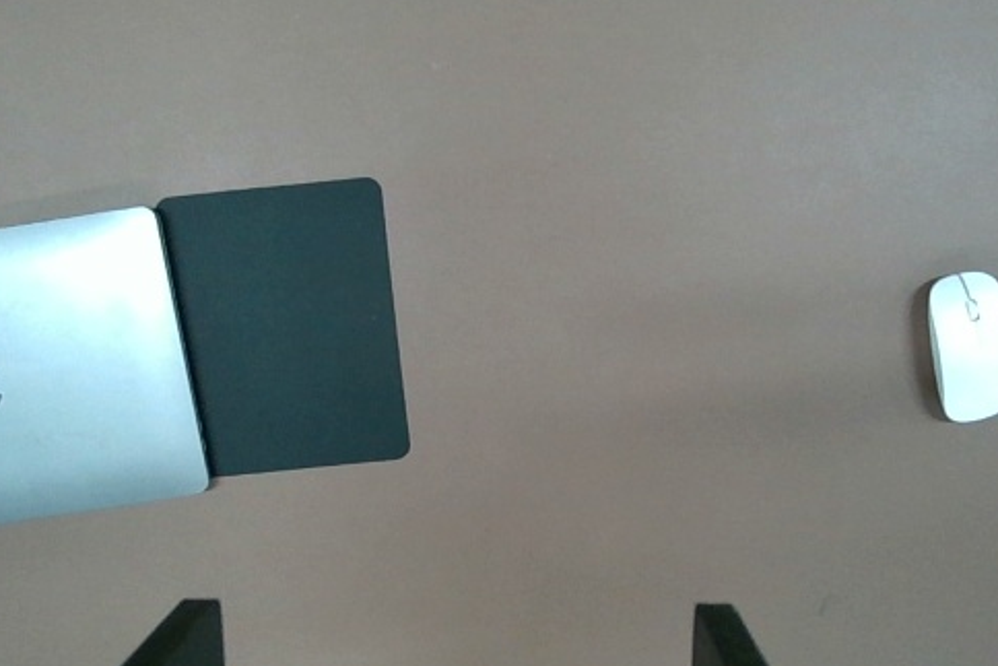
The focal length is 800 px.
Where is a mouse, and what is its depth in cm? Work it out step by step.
Location: (976, 353)
Edges: (964, 272), (983, 417)
Apparent size = √((983 − 964)² + (417 − 272)²) = 146 px
Physical size ≈ 11.0 cm
Distance = focal length × physical size ÷ apparent size = 800 × 11.0 ÷ 146 = 60.3 cm
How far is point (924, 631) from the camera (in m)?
0.634
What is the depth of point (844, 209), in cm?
59.1
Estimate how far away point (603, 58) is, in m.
0.571
